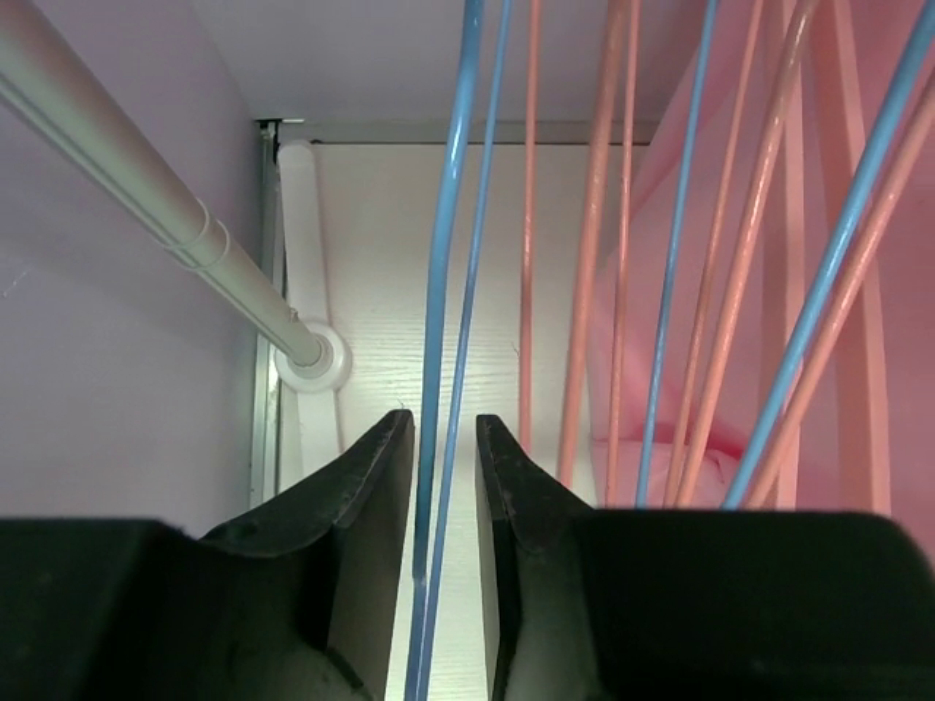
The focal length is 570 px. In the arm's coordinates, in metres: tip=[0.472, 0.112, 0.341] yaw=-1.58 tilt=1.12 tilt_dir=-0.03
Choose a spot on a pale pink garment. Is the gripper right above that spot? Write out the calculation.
Pale pink garment: at (735, 419)
Spot straight below the gripper: (436, 473)
Gap right in the image ≈ 0.200 m
Gap up in the image ≈ 0.033 m
Image right, in the arm's axes = (cos(yaw), sin(yaw)) = (cos(-1.58), sin(-1.58)) = (-0.009, -1.000)
Image up, in the arm's axes = (-sin(yaw), cos(yaw)) = (1.000, -0.009)
Move = gap right × image right + gap up × image up = 0.200 × (-0.009, -1.000) + 0.033 × (1.000, -0.009) = (0.031, -0.200) m
Target = tip + move = (0.472, 0.112) + (0.031, -0.200) = (0.503, -0.088) m
Length of the move = √(0.031² + (-0.200)²) = 0.202 m
Lined up (within 0.02 m)? 0.202 ≥ 0.02, so no
